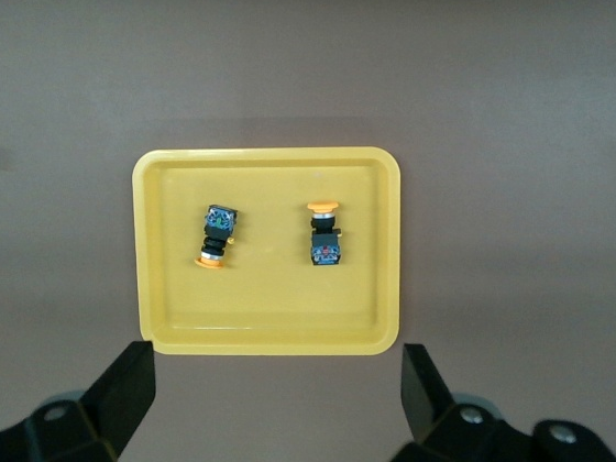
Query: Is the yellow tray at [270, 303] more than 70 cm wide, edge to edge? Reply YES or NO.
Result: NO
